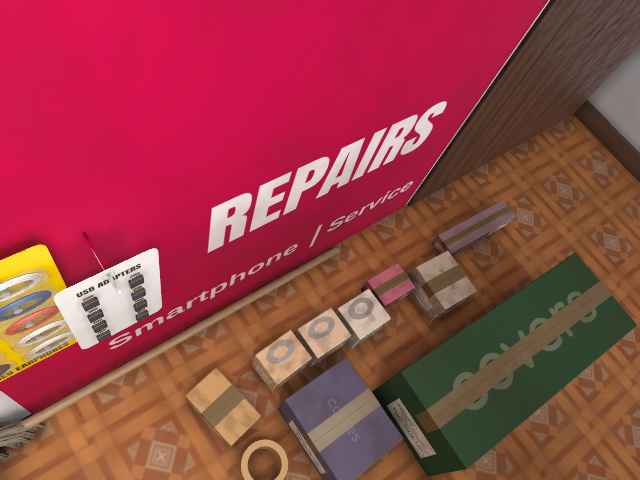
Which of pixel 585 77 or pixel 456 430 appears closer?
pixel 456 430

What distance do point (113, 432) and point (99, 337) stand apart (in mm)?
484

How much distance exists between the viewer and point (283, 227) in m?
1.207

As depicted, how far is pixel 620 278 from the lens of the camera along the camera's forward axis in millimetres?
1803

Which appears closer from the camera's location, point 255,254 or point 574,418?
point 255,254

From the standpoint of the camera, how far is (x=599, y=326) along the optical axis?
1.425m

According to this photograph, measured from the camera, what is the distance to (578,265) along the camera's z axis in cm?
150.5

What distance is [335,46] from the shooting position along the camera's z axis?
2.414 ft

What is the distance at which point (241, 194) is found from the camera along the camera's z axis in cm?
93.9

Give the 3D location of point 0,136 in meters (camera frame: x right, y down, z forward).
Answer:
(-0.308, -0.100, 0.516)

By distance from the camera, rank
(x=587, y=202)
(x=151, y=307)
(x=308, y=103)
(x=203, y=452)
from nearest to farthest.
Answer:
(x=308, y=103)
(x=151, y=307)
(x=203, y=452)
(x=587, y=202)

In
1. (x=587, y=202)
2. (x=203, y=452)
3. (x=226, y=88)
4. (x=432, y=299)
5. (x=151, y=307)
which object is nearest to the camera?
(x=226, y=88)

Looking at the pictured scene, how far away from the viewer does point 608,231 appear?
6.200ft

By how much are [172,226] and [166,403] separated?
610 millimetres

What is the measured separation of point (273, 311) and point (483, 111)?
0.765 meters

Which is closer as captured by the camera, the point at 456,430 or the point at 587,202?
the point at 456,430

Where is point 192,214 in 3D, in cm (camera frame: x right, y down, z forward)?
(-21.2, -4.2, 88.9)

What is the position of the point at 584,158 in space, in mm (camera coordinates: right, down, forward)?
(1005, -310, 2035)

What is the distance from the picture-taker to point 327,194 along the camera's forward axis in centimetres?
120.3

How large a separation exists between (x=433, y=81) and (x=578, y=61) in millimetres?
738

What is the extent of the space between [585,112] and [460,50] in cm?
135.1

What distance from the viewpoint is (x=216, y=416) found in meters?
1.278

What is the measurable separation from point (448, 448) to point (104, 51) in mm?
1071
